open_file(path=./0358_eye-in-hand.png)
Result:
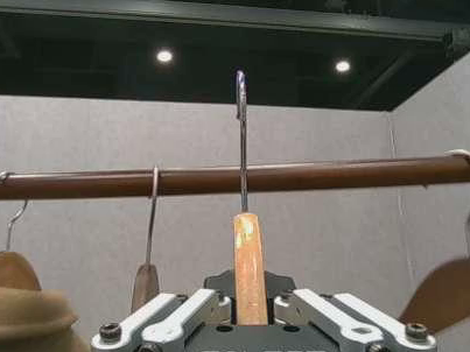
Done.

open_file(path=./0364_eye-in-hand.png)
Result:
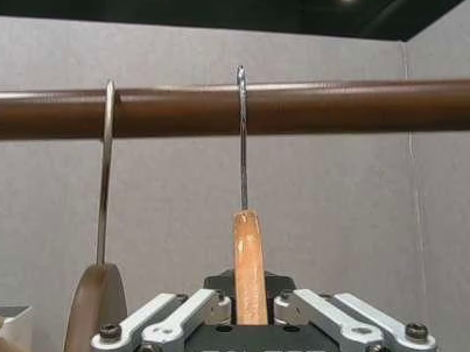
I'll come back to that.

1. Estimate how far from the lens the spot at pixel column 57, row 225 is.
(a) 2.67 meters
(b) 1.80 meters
b
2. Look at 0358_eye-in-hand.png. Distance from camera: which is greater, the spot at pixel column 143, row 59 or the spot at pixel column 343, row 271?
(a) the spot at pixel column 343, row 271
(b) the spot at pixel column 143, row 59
b
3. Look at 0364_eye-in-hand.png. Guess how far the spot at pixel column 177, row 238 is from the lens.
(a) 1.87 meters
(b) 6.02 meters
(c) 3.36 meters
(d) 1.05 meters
a
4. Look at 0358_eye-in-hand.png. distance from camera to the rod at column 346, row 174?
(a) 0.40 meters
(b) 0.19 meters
a
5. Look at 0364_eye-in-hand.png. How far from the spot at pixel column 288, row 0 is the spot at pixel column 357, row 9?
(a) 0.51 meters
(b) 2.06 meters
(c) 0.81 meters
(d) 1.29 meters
c
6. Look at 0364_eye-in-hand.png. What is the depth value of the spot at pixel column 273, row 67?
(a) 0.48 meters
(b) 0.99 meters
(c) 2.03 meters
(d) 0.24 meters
c
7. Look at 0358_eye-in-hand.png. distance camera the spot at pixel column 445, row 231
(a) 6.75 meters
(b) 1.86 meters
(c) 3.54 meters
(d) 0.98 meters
b
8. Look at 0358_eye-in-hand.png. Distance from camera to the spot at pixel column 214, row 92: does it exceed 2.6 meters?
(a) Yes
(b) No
a
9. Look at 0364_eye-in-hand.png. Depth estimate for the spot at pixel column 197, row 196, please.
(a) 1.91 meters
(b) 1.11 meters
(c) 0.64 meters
a
